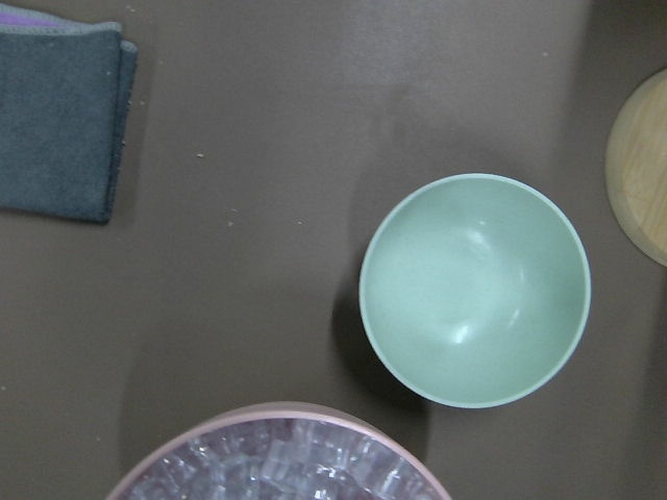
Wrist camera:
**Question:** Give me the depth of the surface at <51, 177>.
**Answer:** 12.0 in, roughly.

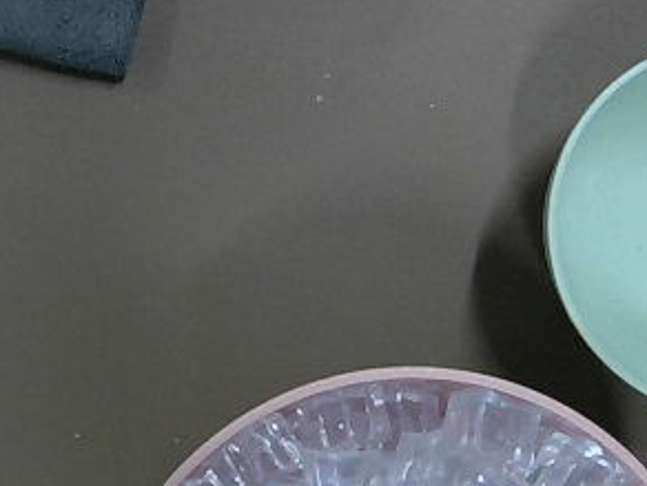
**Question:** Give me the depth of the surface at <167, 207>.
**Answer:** 16.1 in, roughly.

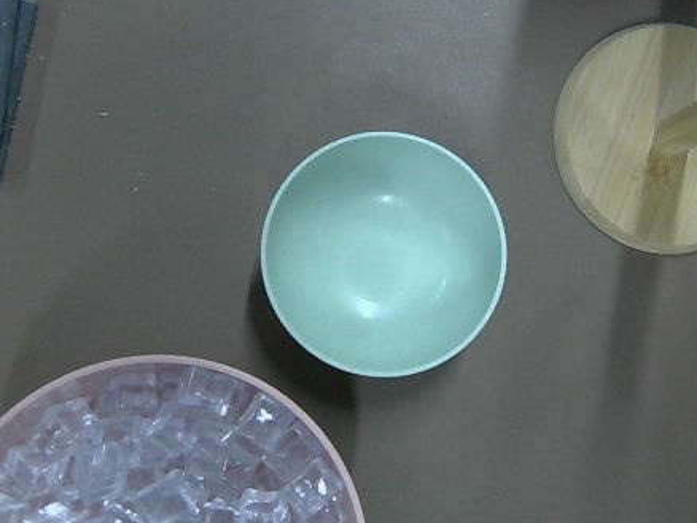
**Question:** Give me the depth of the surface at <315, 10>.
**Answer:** 18.3 in, roughly.

